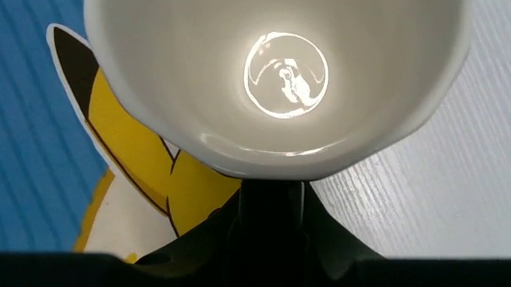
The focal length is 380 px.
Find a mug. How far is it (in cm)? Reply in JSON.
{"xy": [283, 43], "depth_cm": 12.0}
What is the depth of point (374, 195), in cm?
18.7
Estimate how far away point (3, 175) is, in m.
0.185
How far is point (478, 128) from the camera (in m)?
0.187
